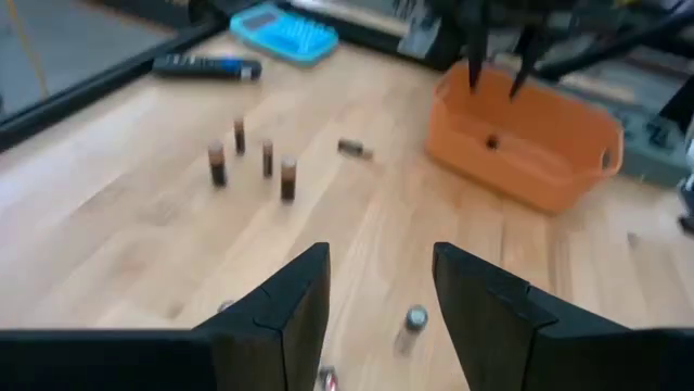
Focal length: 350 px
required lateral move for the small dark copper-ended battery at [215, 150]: Left.
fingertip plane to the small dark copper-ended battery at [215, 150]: 21.5 centimetres.
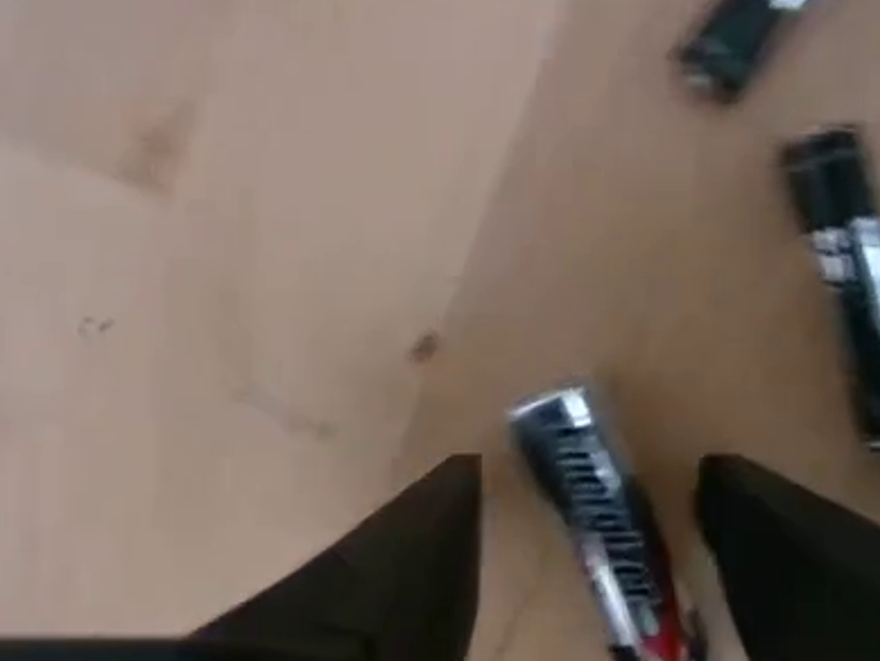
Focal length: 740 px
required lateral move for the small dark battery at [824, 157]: Right.
